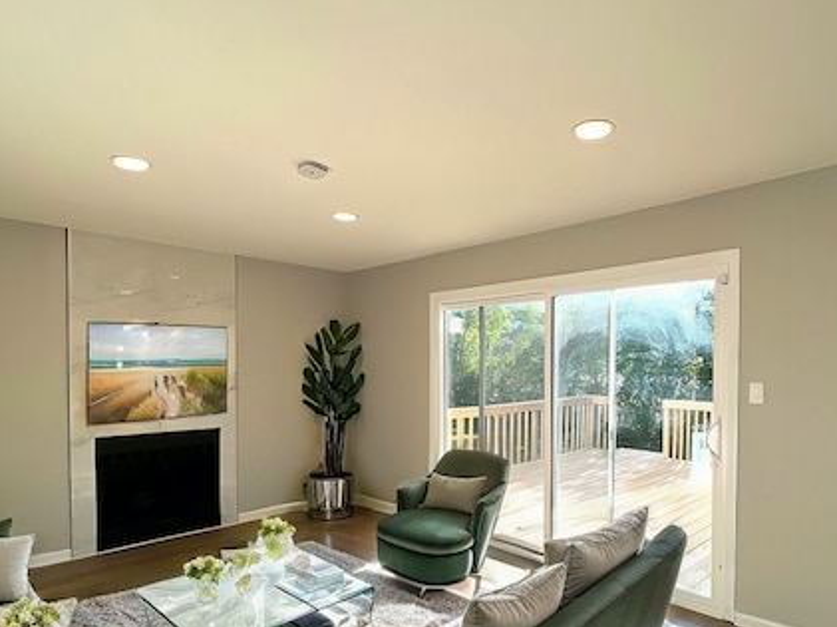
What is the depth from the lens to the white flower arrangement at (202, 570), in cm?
267.4
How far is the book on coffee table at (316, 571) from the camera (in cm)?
315.0
